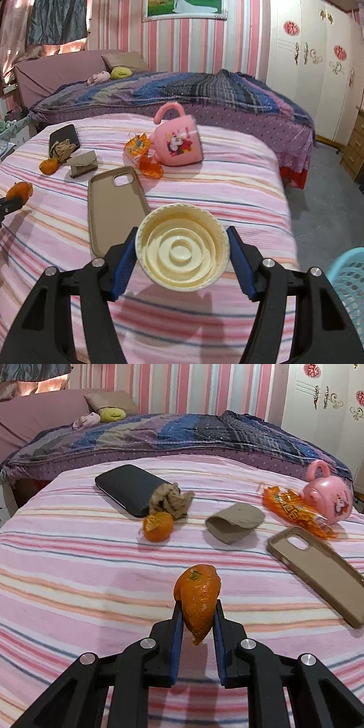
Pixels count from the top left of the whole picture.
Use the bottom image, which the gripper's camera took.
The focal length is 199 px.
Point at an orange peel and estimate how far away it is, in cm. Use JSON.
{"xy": [197, 599], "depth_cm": 10.5}
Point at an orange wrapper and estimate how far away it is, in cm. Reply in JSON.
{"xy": [293, 510], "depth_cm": 24.3}
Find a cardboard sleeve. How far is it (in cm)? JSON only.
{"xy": [234, 523], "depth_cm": 20.1}
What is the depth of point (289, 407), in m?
1.46
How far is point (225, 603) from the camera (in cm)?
16.0
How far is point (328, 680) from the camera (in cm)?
5.0
